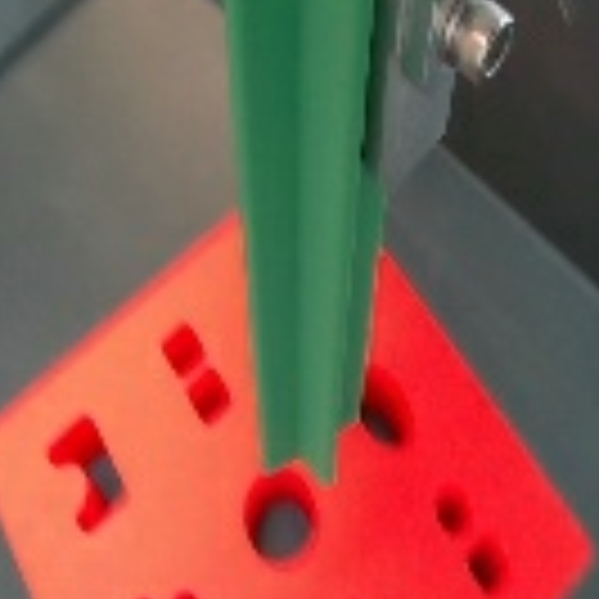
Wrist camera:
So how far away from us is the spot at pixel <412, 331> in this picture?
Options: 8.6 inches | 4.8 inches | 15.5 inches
15.5 inches
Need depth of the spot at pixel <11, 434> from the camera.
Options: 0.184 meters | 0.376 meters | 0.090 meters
0.376 meters
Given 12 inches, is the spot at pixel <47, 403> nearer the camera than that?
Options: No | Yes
No
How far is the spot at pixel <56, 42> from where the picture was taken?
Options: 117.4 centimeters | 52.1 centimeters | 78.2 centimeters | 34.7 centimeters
52.1 centimeters
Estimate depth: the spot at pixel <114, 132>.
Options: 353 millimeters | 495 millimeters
495 millimeters
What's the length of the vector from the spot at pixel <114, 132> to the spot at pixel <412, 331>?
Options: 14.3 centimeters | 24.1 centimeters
24.1 centimeters
